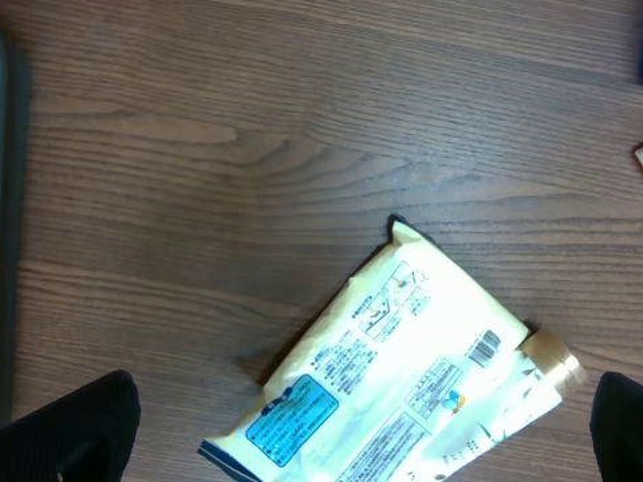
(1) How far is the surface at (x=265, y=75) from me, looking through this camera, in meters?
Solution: 0.325 m
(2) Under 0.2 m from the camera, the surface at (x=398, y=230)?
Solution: no
